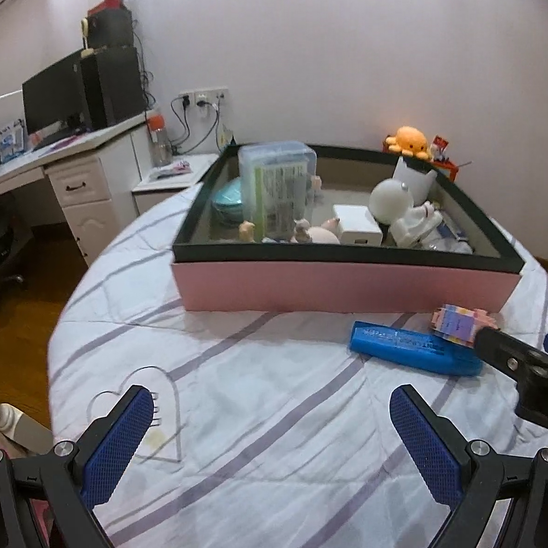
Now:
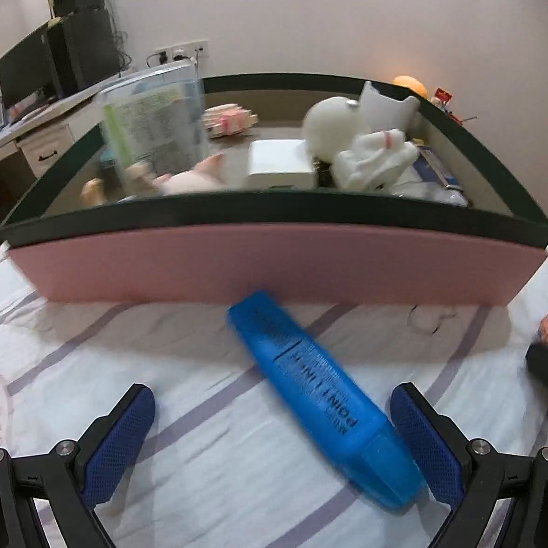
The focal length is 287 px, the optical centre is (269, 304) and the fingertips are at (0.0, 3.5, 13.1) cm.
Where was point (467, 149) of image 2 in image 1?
[470, 211]
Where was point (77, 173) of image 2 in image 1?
[203, 212]
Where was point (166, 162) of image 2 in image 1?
[284, 215]
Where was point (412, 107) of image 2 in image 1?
[432, 178]
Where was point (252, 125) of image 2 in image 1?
[320, 187]
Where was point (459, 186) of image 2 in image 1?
[466, 238]
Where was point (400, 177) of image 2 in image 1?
[430, 234]
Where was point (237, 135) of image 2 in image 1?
[312, 195]
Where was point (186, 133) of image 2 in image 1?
[302, 197]
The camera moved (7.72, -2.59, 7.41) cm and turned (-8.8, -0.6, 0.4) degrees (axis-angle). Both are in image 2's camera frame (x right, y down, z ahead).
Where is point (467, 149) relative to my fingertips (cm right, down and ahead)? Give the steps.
Match in image 1: (470, 211)
Lens distortion: too large to triangulate
Estimated depth: about 14.2 cm
Right of the camera: about 13.8 cm
Down from the camera: about -10.8 cm
From the fingertips = (right, down, depth) - fingertips = (13.8, -10.8, 14.2) - (0.0, 3.5, 13.1) = (13.8, -14.3, 1.1) cm
Between the fingers? no
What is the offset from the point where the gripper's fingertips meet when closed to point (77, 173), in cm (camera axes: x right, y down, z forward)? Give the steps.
Match in image 1: (203, 212)
Lens distortion: too large to triangulate
Estimated depth: about 15.4 cm
Right of the camera: about -13.6 cm
Down from the camera: about -9.3 cm
From the fingertips = (right, down, depth) - fingertips = (-13.6, -9.3, 15.4) - (0.0, 3.5, 13.1) = (-13.6, -12.8, 2.3) cm
Between the fingers? no
